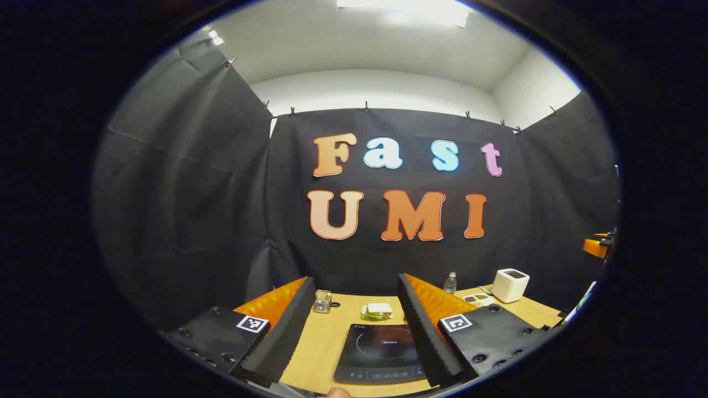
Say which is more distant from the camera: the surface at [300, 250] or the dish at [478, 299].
The surface at [300, 250] is deeper.

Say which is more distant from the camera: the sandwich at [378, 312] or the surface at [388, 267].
The surface at [388, 267] is deeper.

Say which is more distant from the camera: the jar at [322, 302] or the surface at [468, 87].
The surface at [468, 87] is deeper.

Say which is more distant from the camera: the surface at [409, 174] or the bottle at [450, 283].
The surface at [409, 174] is deeper.

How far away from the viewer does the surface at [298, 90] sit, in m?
Depth: 1.244 m.

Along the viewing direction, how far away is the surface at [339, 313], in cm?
I'd say 65.1 cm.

